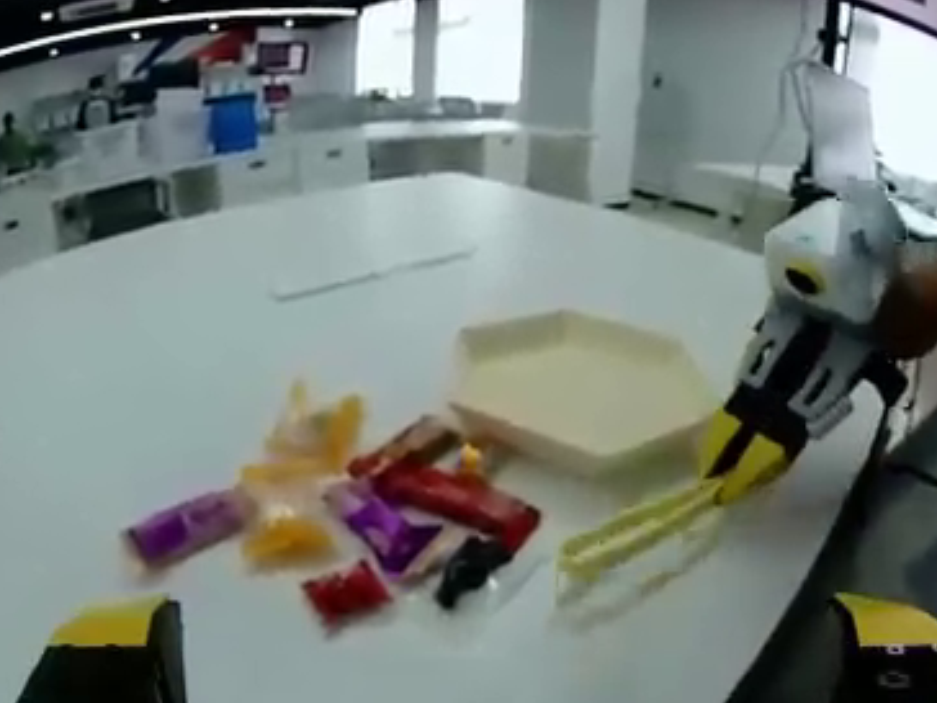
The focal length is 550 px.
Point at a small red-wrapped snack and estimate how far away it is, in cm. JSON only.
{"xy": [462, 500], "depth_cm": 30.6}
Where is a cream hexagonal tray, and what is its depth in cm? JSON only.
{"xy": [588, 392], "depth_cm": 43.7}
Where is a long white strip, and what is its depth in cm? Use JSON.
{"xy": [312, 11], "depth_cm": 563.6}
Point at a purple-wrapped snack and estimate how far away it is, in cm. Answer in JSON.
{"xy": [204, 521], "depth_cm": 26.9}
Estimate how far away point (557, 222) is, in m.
0.968
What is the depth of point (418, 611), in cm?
25.1
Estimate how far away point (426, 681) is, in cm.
21.6
